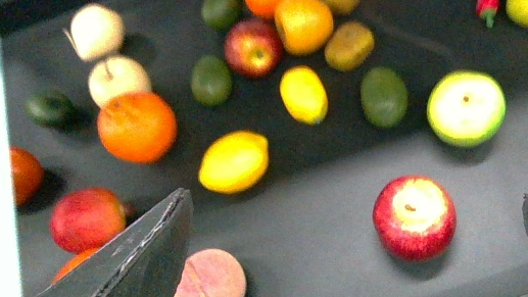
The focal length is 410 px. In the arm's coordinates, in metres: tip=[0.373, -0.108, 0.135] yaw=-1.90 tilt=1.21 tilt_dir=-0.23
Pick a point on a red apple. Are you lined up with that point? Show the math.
Red apple: at (414, 216)
Going straight down, the gripper lands: below the image
Error right in the image ≈ 0.010 m
Error up in the image ≈ 0.130 m
Image right, in the arm's axes = (cos(yaw), sin(yaw)) = (cos(-1.90), sin(-1.90)) = (-0.323, -0.946)
Image up, in the arm's axes = (-sin(yaw), cos(yaw)) = (0.946, -0.323)
Move = error right × image right + error up × image up = 0.010 × (-0.323, -0.946) + 0.130 × (0.946, -0.323) = (0.120, -0.051) m
New position = tip + move = (0.373, -0.108) + (0.120, -0.051) = (0.493, -0.159) m
Distance to move = √(0.120² + (-0.051)²) = 0.130 m
Lined up (within 0.02 m)? 0.130 ≥ 0.02, so no
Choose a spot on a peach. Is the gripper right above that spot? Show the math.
Peach: at (206, 291)
Going straight down, the gripper lands: below the image
Error right in the image ≈ -0.207 m
Error up in the image ≈ 0.072 m
Image right, in the arm's axes = (cos(yaw), sin(yaw)) = (cos(-1.90), sin(-1.90)) = (-0.323, -0.946)
Image up, in the arm's axes = (-sin(yaw), cos(yaw)) = (0.946, -0.323)
Move = error right × image right + error up × image up = -0.207 × (-0.323, -0.946) + 0.072 × (0.946, -0.323) = (0.135, 0.173) m
New position = tip + move = (0.373, -0.108) + (0.135, 0.173) = (0.508, 0.065) m
Distance to move = √(0.135² + 0.173²) = 0.219 m
Lined up (within 0.02 m)? 0.219 ≥ 0.02, so no
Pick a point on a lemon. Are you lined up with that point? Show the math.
Lemon: at (303, 94)
Going straight down, the gripper lands: below the image
Error right in the image ≈ -0.110 m
Error up in the image ≈ 0.315 m
Image right, in the arm's axes = (cos(yaw), sin(yaw)) = (cos(-1.90), sin(-1.90)) = (-0.323, -0.946)
Image up, in the arm's axes = (-sin(yaw), cos(yaw)) = (0.946, -0.323)
Move = error right × image right + error up × image up = -0.110 × (-0.323, -0.946) + 0.315 × (0.946, -0.323) = (0.334, 0.002) m
New position = tip + move = (0.373, -0.108) + (0.334, 0.002) = (0.707, -0.106) m
Distance to move = √(0.334² + 0.002²) = 0.334 m
Lined up (within 0.02 m)? 0.334 ≥ 0.02, so no
